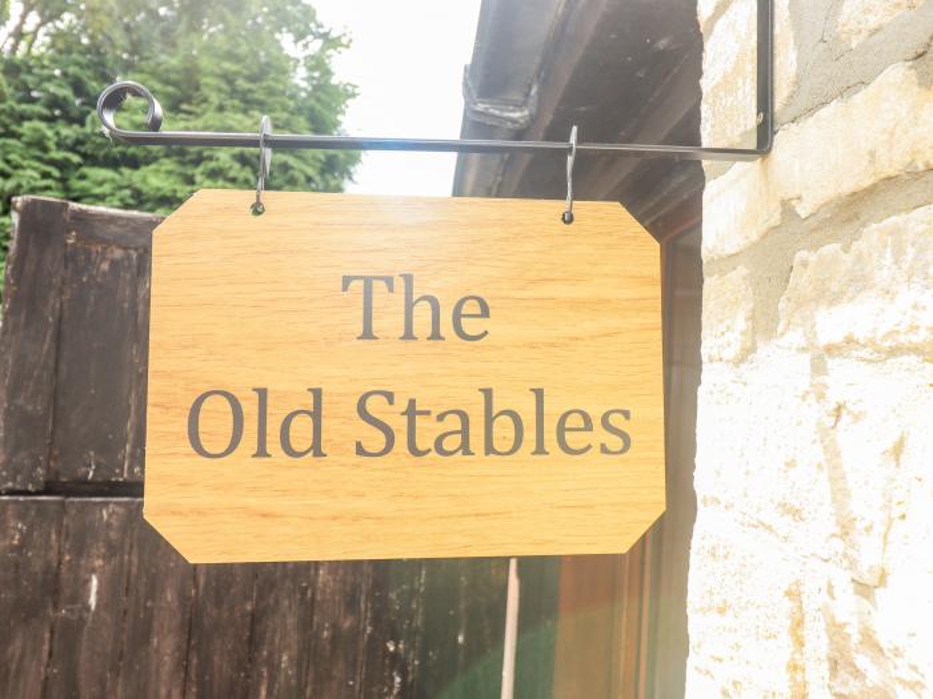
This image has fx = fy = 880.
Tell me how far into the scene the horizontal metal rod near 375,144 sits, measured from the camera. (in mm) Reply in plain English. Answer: Around 700 mm.
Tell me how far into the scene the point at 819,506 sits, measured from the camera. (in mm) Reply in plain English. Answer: Around 593 mm.
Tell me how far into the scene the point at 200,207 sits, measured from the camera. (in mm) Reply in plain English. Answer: Around 679 mm.
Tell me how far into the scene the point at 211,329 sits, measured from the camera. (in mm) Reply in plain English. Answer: Around 666 mm.
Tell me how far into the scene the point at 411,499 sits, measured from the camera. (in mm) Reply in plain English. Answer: Around 669 mm.
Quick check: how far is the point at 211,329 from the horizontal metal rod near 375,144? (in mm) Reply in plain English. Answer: Just about 195 mm.
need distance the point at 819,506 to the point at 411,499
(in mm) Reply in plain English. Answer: 290 mm or so.
